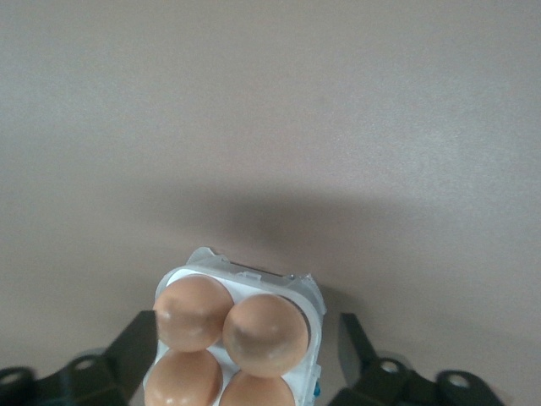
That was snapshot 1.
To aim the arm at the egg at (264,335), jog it 7mm right and 4mm down.
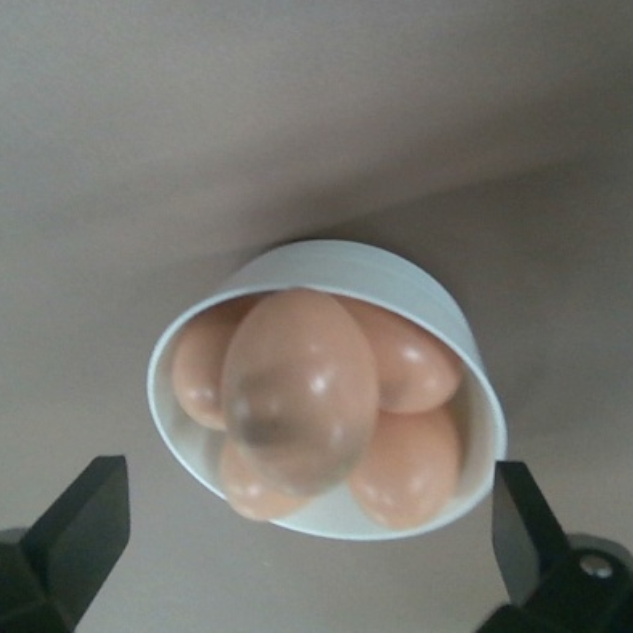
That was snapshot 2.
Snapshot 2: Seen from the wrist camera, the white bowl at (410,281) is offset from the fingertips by 28mm right.
